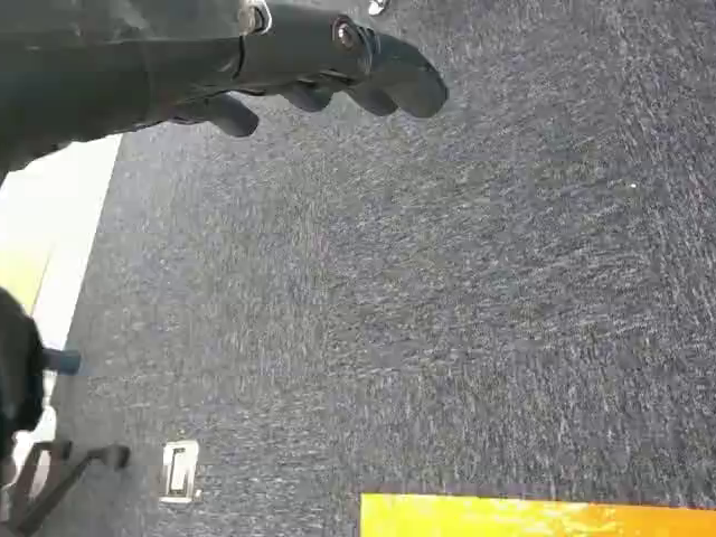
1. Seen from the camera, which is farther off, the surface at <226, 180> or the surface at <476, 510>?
The surface at <226, 180>
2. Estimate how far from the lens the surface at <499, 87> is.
75.2 centimetres
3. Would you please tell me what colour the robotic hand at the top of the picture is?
The robotic hand is black.
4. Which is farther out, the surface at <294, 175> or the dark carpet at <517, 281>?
The surface at <294, 175>
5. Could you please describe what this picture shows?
A black robotic hand reaches in from the upper left over a dark grey carpeted floor, with a bright orange-yellow surface at the bottom right, a small pale rectangular item near the bottom left, and other dark mechanical parts at the left edge.
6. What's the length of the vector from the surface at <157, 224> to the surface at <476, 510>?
113.1 centimetres
